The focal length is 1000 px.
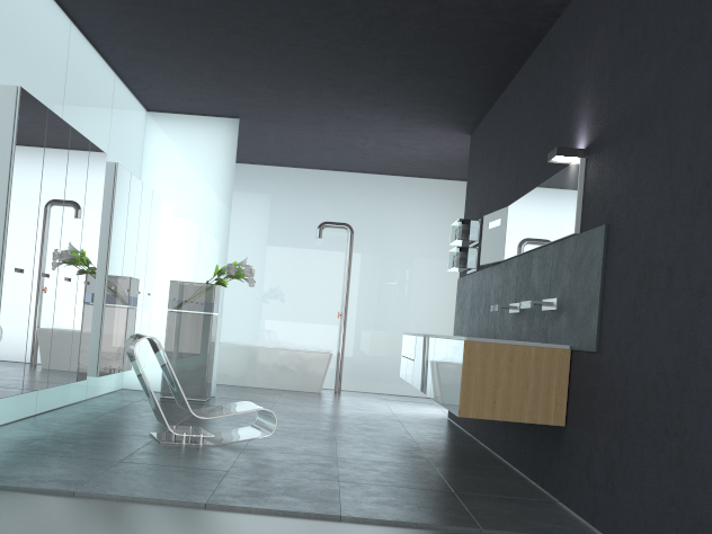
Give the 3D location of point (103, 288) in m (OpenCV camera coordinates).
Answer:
(-2.59, 0.22, 10.10)

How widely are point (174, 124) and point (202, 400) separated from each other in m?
3.78

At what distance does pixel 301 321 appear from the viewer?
17.2m

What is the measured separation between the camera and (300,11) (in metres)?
8.77

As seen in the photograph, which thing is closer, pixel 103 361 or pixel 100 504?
pixel 100 504

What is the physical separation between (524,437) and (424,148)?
7.15 meters

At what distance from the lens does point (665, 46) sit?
18.3 ft

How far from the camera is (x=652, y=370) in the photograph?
5255 mm

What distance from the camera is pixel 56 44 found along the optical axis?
29.8 ft

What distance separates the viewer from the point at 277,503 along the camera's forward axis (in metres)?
5.89

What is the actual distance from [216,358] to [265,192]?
4.75 m

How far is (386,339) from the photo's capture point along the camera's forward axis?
17196 millimetres

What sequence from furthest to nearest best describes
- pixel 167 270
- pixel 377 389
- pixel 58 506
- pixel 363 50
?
pixel 377 389 > pixel 167 270 > pixel 363 50 > pixel 58 506

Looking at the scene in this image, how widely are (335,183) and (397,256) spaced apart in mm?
1658

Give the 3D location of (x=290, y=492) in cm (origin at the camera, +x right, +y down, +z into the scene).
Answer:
(-42, 143, 629)

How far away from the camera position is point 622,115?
628cm

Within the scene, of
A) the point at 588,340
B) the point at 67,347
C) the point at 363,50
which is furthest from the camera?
the point at 363,50

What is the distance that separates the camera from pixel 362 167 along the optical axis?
663 inches

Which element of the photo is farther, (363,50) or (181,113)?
(181,113)

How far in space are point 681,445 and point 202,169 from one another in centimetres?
965

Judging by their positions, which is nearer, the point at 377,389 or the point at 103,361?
the point at 103,361

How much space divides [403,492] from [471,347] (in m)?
1.10

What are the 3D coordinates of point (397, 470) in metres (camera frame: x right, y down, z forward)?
(0.32, 1.59, 7.79)
